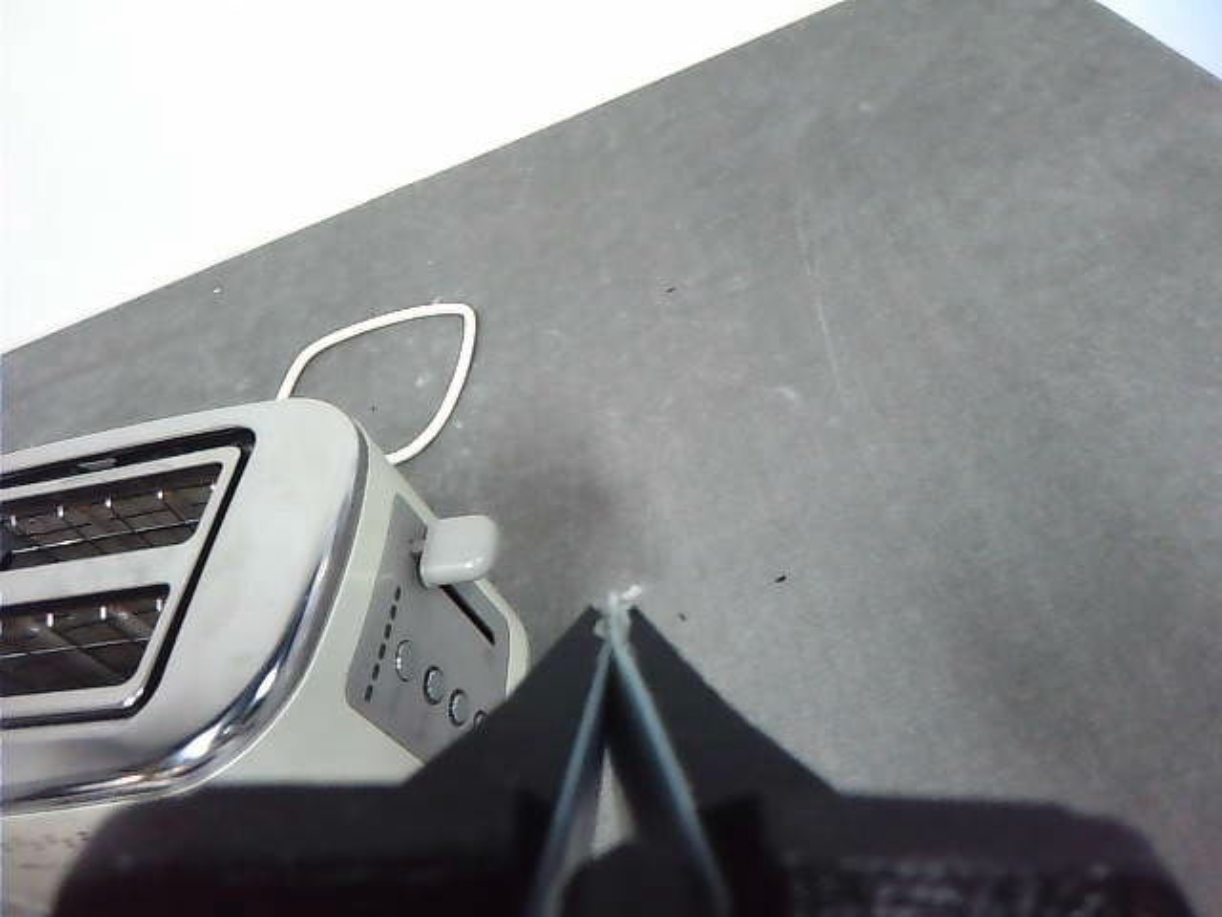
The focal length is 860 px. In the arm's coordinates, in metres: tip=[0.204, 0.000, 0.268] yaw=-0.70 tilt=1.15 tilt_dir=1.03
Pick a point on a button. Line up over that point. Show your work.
Button: pixel (434, 682)
Where the gripper would land: below the picture
Offset right in the picture ≈ -0.122 m
Offset up in the picture ≈ 0.084 m
Picture right, in the arm's axes = (cos(yaw), sin(yaw)) = (cos(-0.70), sin(-0.70)) = (0.765, -0.644)
Picture up, in the arm's axes = (-sin(yaw), cos(yaw)) = (0.644, 0.765)
Move = offset right * picture right + offset up * picture up = -0.122 * (0.765, -0.644) + 0.084 * (0.644, 0.765) = (-0.039, 0.143) m
New position = tip + move = (0.204, 0.000) + (-0.039, 0.143) = (0.165, 0.143) m
Distance to move = sqrt((-0.039)^2 + 0.143^2) = 0.148 m
Already lined up (within 0.02 m)? 0.148 >= 0.02, so no
